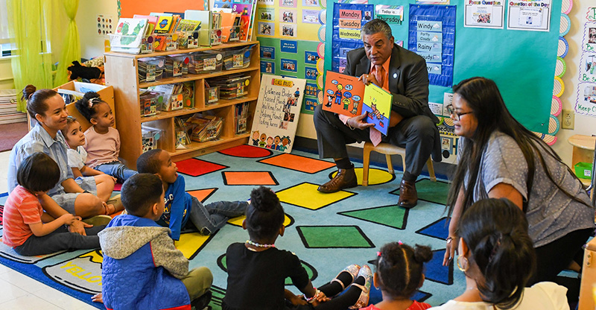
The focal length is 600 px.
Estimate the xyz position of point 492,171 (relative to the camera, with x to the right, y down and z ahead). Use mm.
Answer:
(738, 61, 2275)

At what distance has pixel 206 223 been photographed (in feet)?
11.1

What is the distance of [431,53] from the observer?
4.38 m

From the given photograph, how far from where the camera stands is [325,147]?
4.25 meters

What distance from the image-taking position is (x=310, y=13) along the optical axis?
16.3 feet

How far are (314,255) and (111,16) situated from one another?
14.4 feet

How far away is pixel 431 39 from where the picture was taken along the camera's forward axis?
4.36m

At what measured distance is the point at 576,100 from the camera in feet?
12.7

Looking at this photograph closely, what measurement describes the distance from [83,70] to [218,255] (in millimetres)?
3459

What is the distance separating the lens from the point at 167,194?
10.2 feet

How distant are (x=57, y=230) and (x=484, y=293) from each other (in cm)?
243

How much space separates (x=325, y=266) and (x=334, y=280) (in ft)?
1.07

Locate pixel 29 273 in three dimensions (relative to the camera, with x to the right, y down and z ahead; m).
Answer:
(-1.32, 0.58, 2.93)

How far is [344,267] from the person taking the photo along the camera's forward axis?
2.98 metres

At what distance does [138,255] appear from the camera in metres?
2.29

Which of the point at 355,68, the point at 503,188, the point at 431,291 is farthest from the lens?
the point at 355,68

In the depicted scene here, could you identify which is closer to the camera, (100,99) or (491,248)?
(491,248)

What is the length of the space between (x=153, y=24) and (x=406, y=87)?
77.5 inches

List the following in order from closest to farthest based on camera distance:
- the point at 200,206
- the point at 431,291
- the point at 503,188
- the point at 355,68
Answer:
the point at 503,188 < the point at 431,291 < the point at 200,206 < the point at 355,68

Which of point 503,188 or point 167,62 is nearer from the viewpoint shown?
point 503,188

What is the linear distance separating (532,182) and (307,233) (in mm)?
1432

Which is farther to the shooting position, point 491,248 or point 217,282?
point 217,282

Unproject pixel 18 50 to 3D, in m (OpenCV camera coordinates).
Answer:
(-2.93, -1.10, 6.29)
